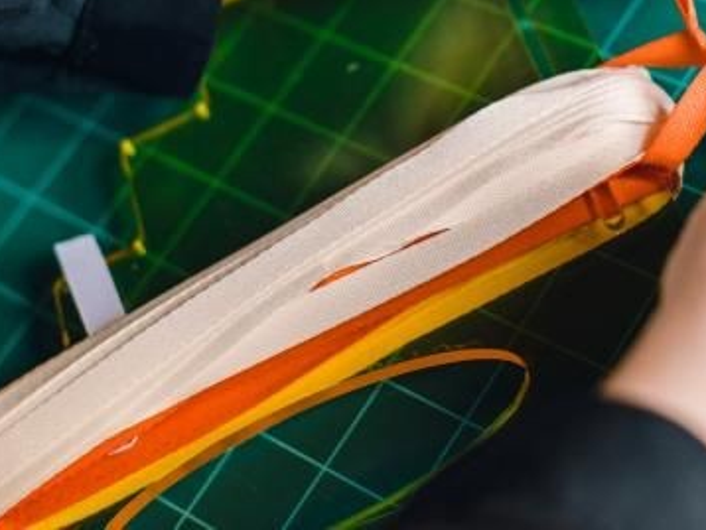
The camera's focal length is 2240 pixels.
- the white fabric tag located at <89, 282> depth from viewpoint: 67.9 cm
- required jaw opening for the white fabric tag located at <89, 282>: 1.3 cm
